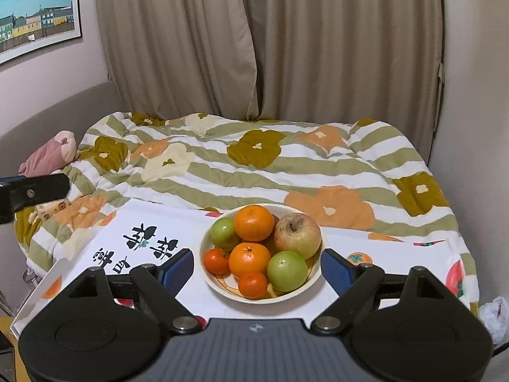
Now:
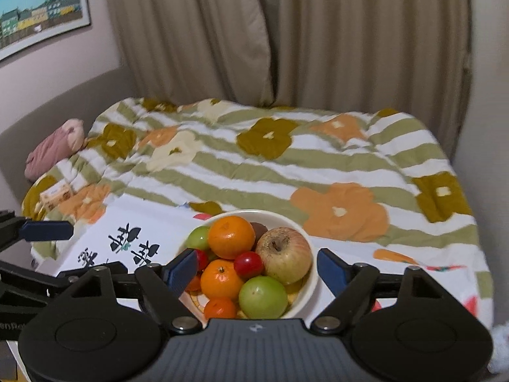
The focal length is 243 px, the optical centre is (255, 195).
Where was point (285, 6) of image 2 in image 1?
[271, 24]
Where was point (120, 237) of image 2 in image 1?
[136, 236]
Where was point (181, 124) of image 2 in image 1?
[171, 137]
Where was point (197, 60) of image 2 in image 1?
[186, 76]
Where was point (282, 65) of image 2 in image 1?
[268, 80]
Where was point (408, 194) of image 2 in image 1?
[390, 193]
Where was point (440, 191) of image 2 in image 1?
[419, 189]
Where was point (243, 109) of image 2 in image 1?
[230, 123]
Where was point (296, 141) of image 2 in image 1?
[285, 150]
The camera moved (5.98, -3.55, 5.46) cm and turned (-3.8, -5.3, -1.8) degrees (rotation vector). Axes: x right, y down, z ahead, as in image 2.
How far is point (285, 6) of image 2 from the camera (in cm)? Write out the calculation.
Match in image 1: (271, 24)
Lens distortion: too large to triangulate
Depth ≈ 87.0 cm
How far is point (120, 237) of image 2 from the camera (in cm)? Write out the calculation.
Match in image 1: (136, 236)
Lens distortion: too large to triangulate
Depth ≈ 40.6 cm
